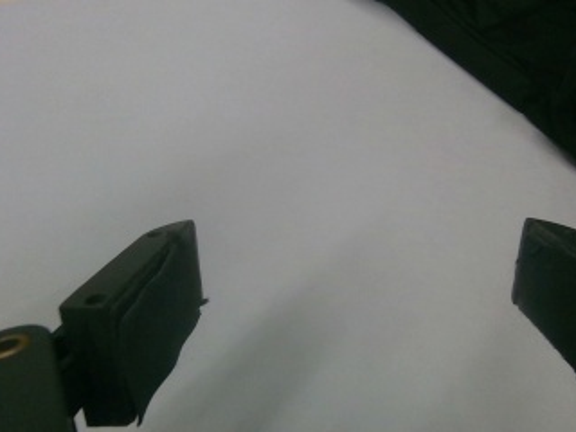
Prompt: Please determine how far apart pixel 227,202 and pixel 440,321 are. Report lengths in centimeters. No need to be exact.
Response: Just about 11 cm.

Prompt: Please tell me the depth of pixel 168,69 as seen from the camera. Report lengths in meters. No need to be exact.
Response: That's 0.23 m.

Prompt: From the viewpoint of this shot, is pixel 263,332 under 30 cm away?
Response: yes

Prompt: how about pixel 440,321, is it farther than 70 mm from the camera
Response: yes

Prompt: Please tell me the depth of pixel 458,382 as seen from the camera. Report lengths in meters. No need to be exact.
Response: Approximately 0.14 m.

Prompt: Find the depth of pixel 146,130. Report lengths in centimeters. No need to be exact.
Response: That's 20 cm.

